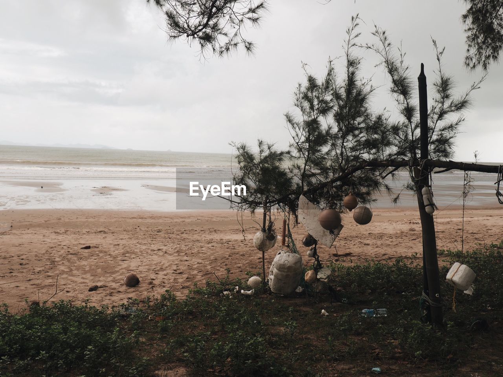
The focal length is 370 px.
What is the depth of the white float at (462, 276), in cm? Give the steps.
Edge pixels: (449, 269), (472, 284)
True size ≈ 25.5 cm
Size in the image = √((472 - 449)² + (284 - 269)²) = 27 px
Distance = focal length × true size / size in the image = 370 × 25.5 / 27 = 349.4 cm
